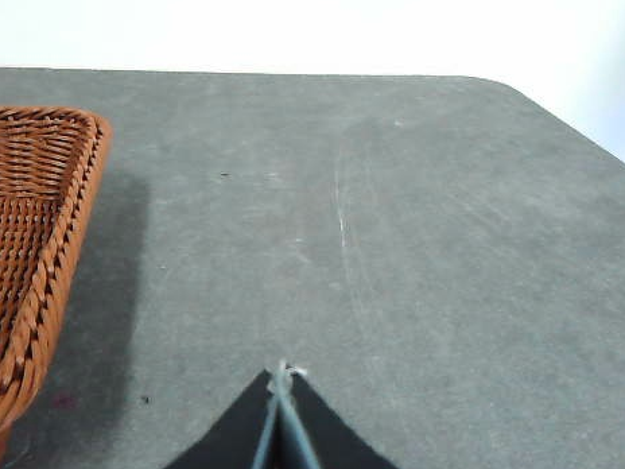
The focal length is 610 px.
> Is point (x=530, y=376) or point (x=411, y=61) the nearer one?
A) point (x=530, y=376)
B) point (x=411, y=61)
A)
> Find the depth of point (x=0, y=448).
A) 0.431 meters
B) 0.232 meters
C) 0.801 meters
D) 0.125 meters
B)
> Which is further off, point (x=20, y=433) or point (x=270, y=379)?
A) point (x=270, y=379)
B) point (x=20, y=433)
B)
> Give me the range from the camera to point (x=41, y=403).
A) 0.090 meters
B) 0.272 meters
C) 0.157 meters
B)
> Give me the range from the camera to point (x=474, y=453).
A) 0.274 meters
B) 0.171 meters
A)
